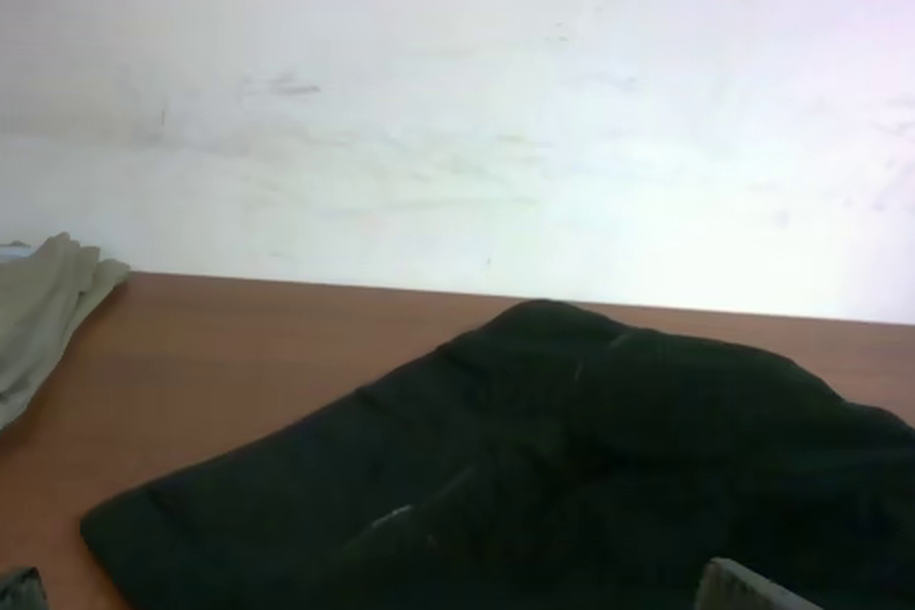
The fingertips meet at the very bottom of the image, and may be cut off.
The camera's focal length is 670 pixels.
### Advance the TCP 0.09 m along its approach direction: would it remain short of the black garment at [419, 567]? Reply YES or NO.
YES.

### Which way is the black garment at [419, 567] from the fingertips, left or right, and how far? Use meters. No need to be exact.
Right by 0.02 m.

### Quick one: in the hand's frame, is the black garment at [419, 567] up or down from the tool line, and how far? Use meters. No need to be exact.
Down by 0.16 m.

